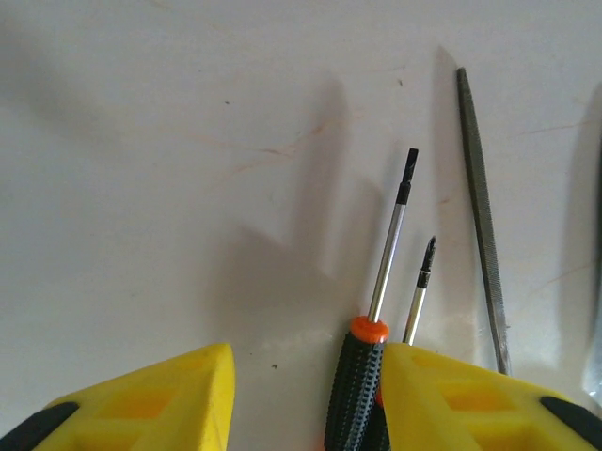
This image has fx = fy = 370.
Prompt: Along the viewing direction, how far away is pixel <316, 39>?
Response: 9.2cm

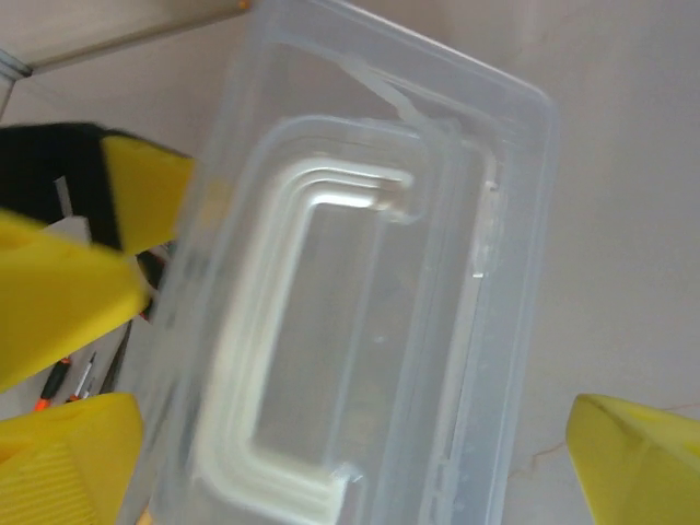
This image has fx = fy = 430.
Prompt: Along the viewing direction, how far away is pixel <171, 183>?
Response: 20.0cm

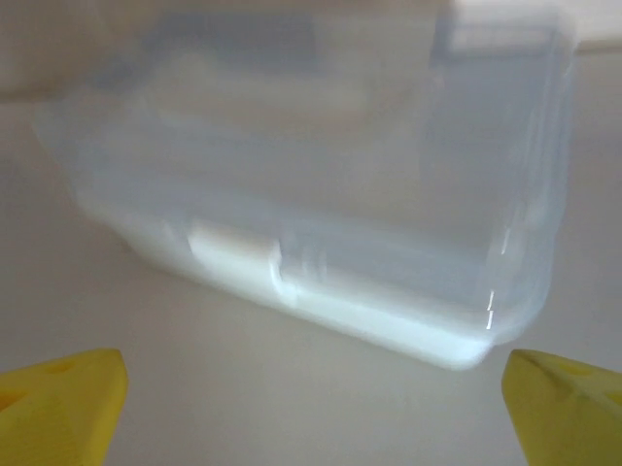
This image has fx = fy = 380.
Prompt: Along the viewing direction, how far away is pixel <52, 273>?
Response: 30.1cm

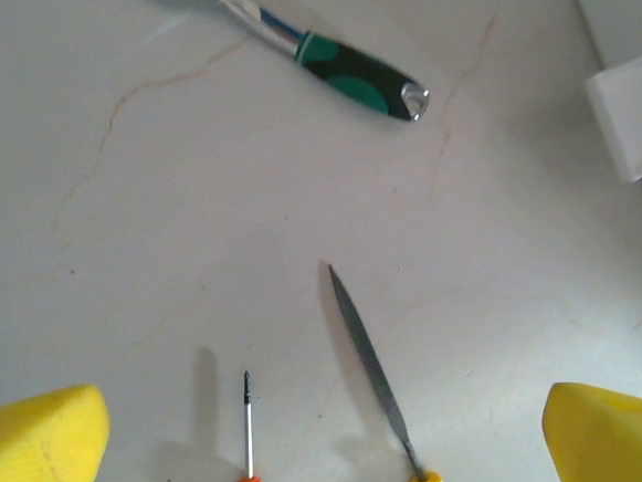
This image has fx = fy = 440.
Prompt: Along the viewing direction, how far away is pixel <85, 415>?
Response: 8.6cm

